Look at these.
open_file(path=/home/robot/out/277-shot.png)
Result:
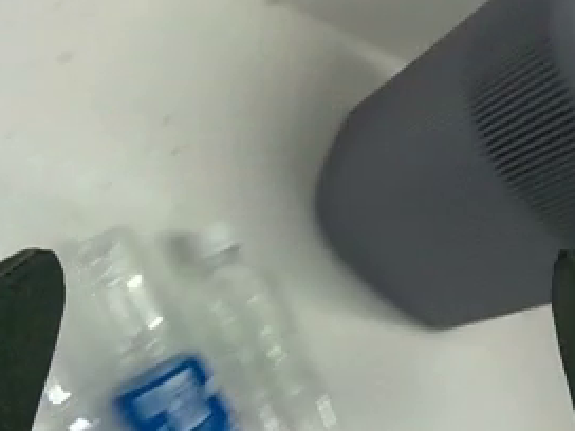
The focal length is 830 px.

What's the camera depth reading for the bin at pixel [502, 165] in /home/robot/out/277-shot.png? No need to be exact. Roughly 57 cm.
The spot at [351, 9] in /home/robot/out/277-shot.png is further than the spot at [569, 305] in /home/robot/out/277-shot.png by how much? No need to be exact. Roughly 67 cm.
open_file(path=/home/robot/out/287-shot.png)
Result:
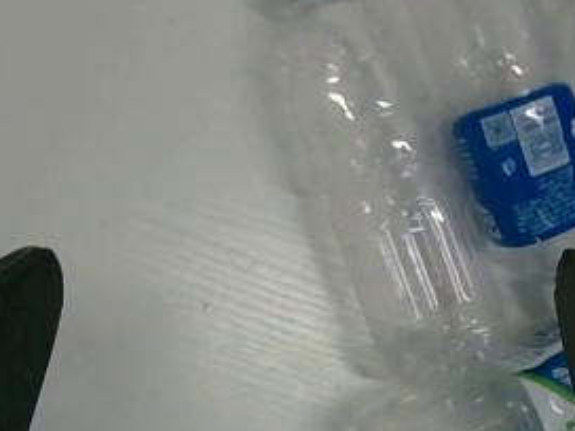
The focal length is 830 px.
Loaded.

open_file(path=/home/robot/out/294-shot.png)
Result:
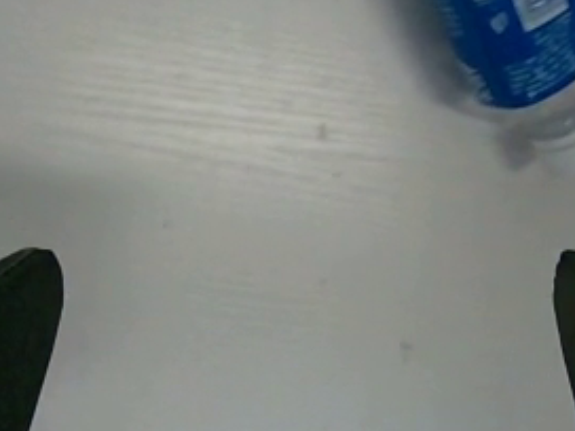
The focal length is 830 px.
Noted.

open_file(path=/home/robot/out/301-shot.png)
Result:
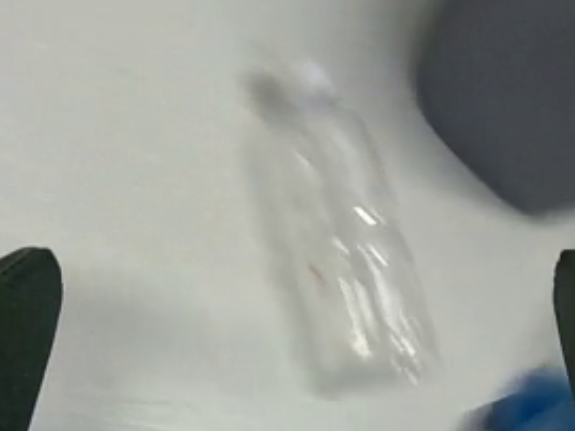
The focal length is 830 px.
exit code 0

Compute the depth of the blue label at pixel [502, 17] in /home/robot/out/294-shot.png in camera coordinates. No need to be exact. Close to 32 cm.
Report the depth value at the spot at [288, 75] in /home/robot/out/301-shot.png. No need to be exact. Somewhere near 57 cm.
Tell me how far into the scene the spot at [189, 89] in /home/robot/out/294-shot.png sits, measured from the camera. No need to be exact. About 33 cm from the camera.
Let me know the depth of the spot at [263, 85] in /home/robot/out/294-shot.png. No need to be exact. It's 34 cm away.
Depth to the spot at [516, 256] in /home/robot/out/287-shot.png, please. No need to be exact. Looks like 41 cm.
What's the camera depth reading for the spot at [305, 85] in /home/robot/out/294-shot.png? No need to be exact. 35 cm from the camera.
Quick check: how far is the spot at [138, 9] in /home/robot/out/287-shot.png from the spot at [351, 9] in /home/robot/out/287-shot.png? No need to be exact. I get 11 cm.
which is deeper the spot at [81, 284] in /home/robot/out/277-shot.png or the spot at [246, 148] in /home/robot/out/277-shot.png The spot at [246, 148] in /home/robot/out/277-shot.png is further away.
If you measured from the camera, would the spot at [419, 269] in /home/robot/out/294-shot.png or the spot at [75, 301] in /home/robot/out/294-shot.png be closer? The spot at [75, 301] in /home/robot/out/294-shot.png is the nearer one.
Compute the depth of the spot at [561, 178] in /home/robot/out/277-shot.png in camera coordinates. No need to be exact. That's 54 cm.
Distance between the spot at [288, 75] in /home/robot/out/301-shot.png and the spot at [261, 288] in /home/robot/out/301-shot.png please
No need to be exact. They're about 16 cm apart.
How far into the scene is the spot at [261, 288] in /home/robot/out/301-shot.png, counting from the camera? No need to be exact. Estimated at 51 cm.
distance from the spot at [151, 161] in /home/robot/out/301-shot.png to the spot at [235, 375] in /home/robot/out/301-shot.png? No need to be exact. Straight line: 13 cm.
